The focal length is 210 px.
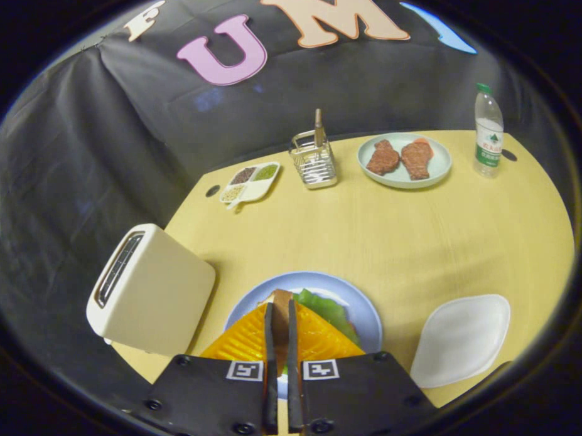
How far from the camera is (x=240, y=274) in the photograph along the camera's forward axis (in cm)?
34.5

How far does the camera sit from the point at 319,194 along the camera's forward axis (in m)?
0.428

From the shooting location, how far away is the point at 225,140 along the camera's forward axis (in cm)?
69.9

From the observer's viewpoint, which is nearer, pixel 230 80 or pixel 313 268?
pixel 313 268

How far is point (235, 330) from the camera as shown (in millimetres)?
96

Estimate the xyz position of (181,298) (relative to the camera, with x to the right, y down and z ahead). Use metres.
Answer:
(-0.171, 0.145, 0.267)

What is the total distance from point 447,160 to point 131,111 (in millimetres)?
1086

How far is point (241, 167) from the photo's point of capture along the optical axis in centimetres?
66.3

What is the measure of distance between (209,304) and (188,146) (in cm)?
70.7

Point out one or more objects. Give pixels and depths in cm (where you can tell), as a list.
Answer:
- blue plate [363,307]: 22.1 cm
- brown-crusted bread slice [282,307]: 13.1 cm
- green leafy greens [330,312]

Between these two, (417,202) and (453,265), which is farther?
(417,202)

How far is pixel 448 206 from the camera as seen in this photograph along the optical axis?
0.936 ft

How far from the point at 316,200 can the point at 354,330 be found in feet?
0.962

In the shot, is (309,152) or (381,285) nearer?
(381,285)

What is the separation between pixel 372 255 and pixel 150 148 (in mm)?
898

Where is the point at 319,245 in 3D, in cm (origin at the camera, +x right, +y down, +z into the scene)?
(4.7, 5.2, 33.7)

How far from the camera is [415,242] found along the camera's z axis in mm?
274

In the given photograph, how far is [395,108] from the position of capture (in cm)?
48.8
